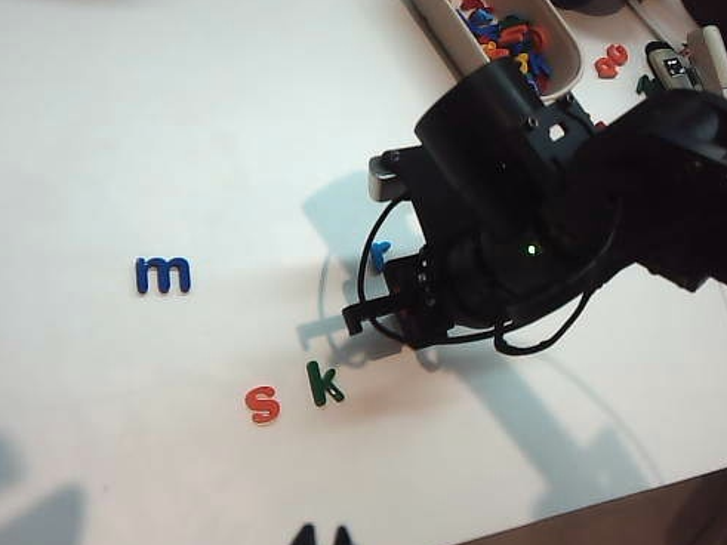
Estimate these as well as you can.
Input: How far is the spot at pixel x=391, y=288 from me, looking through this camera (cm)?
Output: 42.1 cm.
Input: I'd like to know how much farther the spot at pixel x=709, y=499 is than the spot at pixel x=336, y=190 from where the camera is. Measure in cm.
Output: 101.5 cm.
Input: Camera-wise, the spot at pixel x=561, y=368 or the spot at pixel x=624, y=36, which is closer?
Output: The spot at pixel x=561, y=368.
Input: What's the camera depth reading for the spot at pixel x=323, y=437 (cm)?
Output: 45.7 cm.
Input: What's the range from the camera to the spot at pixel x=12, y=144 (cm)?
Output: 45.1 cm.
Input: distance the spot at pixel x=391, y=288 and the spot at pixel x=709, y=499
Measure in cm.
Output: 147.0 cm.
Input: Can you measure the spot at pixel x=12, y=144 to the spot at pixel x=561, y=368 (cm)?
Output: 43.6 cm.
